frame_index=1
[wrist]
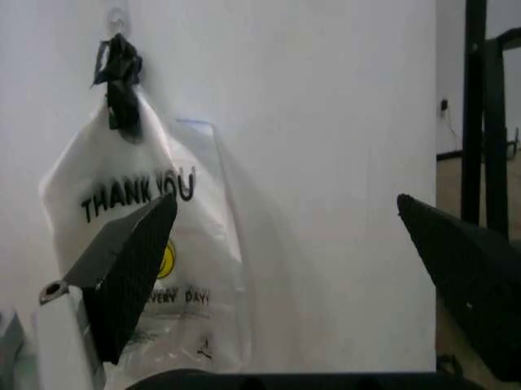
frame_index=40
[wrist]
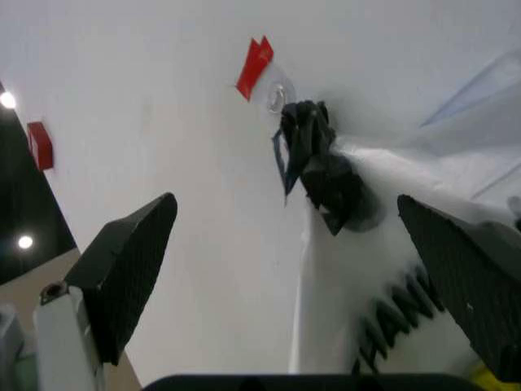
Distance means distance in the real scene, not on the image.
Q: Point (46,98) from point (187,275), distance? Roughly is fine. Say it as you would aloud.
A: sixty-three centimetres
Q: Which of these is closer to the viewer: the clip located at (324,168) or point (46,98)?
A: the clip located at (324,168)
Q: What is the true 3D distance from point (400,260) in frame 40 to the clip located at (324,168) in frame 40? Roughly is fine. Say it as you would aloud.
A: ten centimetres
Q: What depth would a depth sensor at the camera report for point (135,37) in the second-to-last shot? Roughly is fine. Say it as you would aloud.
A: forty-two centimetres
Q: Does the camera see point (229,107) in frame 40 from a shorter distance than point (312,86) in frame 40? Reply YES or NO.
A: NO
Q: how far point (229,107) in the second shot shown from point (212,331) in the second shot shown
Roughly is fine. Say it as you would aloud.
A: thirty centimetres
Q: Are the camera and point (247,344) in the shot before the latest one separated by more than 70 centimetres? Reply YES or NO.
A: NO
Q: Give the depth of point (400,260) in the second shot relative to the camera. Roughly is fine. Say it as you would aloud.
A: twenty-five centimetres
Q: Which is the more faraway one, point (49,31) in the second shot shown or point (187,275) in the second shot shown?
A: point (49,31) in the second shot shown
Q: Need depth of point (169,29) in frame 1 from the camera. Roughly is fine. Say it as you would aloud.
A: forty-two centimetres
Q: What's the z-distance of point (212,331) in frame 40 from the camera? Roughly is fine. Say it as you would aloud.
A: forty-eight centimetres
